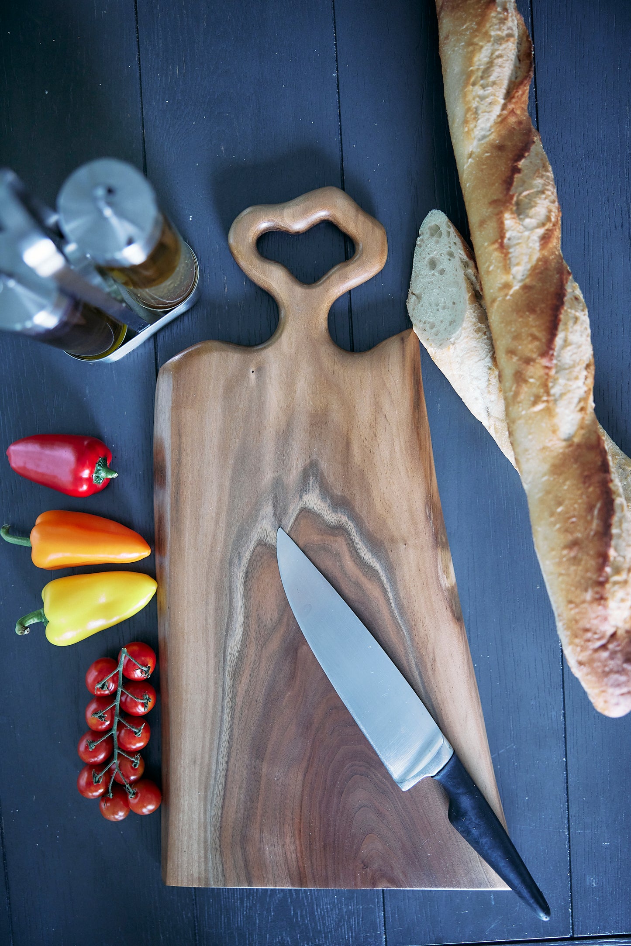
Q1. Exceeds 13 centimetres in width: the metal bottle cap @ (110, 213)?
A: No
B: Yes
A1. A: No

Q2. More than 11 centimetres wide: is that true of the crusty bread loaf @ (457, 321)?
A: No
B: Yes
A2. A: No

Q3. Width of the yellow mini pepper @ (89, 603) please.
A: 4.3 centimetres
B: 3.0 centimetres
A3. A: 4.3 centimetres

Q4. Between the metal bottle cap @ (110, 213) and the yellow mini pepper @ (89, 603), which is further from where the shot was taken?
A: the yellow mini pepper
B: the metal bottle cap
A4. A: the yellow mini pepper

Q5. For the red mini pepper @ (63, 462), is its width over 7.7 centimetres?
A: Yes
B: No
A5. B: No

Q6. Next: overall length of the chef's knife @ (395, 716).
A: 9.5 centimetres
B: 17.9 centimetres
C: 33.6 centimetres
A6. C: 33.6 centimetres

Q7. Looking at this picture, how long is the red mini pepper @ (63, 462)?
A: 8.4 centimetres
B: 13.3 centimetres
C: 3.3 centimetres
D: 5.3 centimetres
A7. A: 8.4 centimetres

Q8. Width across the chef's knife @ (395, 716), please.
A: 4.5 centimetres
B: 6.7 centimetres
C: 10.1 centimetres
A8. A: 4.5 centimetres

